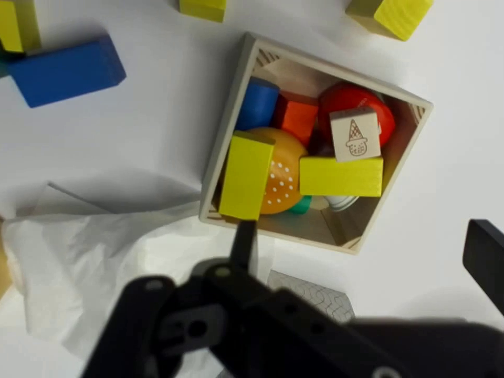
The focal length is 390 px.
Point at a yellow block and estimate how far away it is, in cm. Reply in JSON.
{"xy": [332, 177], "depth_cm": 28.6}
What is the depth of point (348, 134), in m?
0.26
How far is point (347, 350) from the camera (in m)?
0.08
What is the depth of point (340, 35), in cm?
29.9
